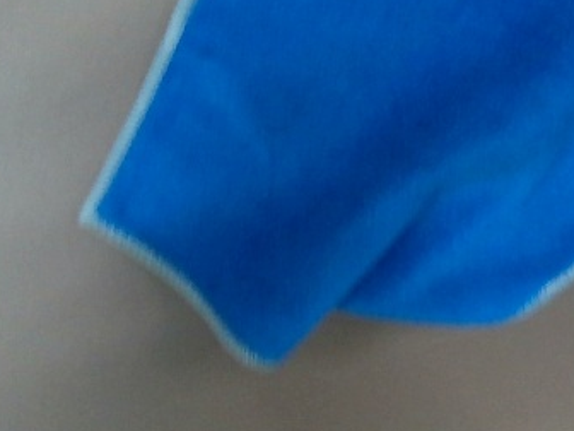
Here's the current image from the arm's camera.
spatial distance the cloth at 463,113 to the point at 28,252 ... 20.1 centimeters
distance from camera to the cloth at 463,113 ... 25.9 centimeters
distant one of the point at 503,129, the point at 28,252 ... The point at 28,252
the point at 503,129 distance from the point at 345,132 ... 6.2 centimeters
the point at 339,409 vs the point at 318,318 closest ... The point at 318,318
the point at 345,132 camera depth ... 26.9 centimeters
